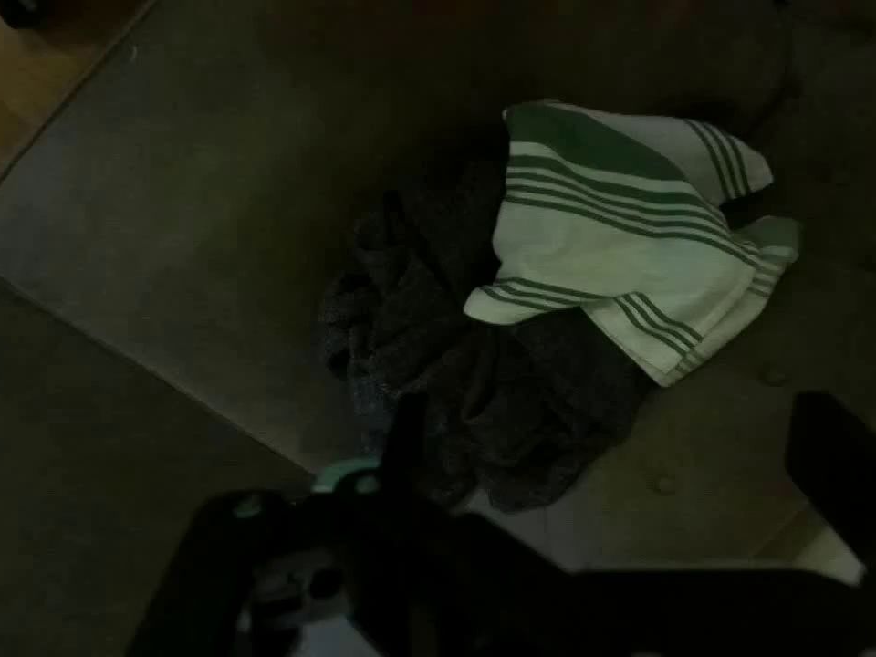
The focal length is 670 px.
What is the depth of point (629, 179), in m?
0.68
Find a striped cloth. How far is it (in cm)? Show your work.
Pixel: (622, 229)
Endpoints: (498, 217), (781, 274)
Apparent size = √((781 − 498)² + (274 − 217)²) = 289 px
True size ≈ 30.1 cm
Depth = focal length × true size ÷ apparent size = 670 × 30.1 ÷ 289 = 69.8 cm
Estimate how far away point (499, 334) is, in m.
0.68
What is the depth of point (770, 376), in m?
0.70
